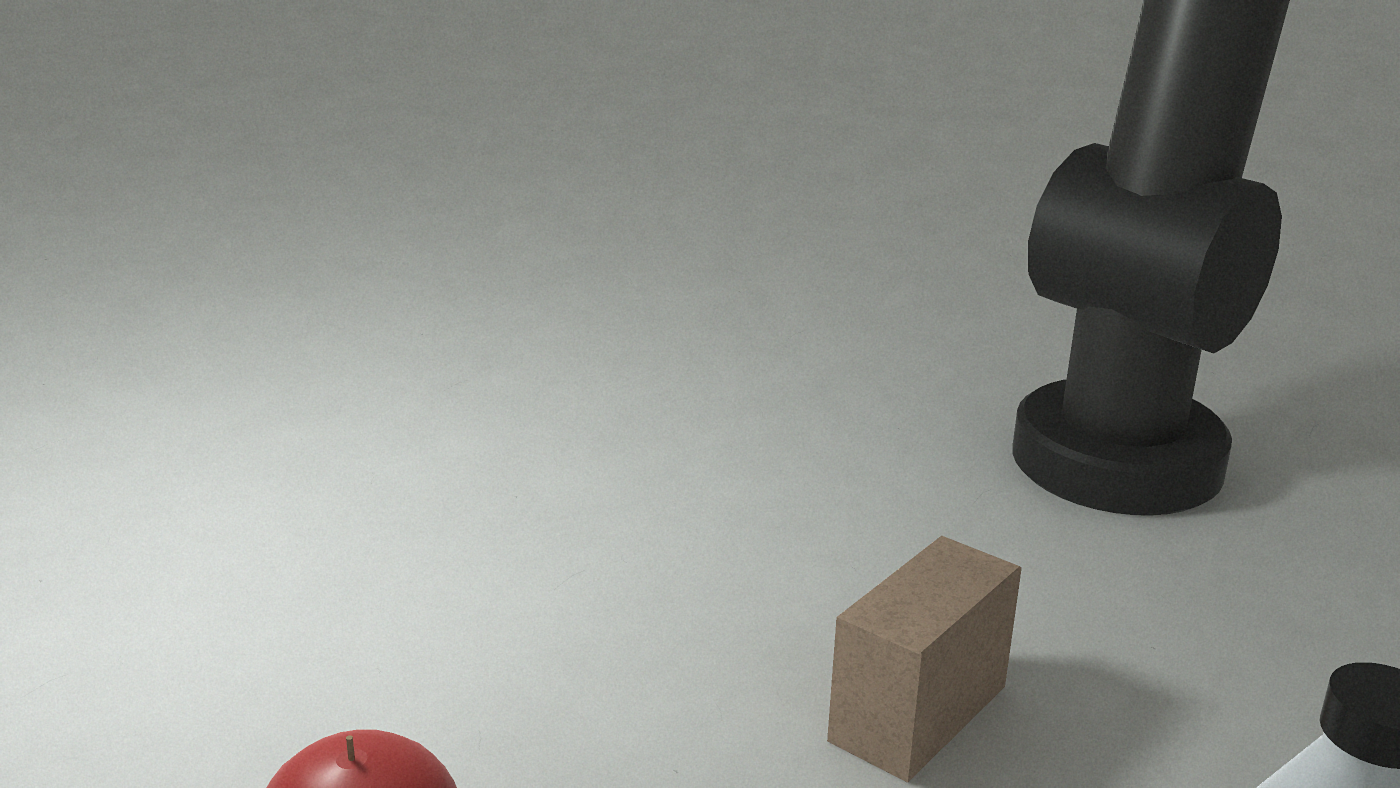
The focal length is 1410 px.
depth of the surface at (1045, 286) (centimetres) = 87.2
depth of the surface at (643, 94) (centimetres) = 179.7
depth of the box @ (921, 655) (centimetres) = 61.1
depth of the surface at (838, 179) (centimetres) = 148.3
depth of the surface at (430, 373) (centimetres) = 102.8
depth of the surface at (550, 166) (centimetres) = 150.3
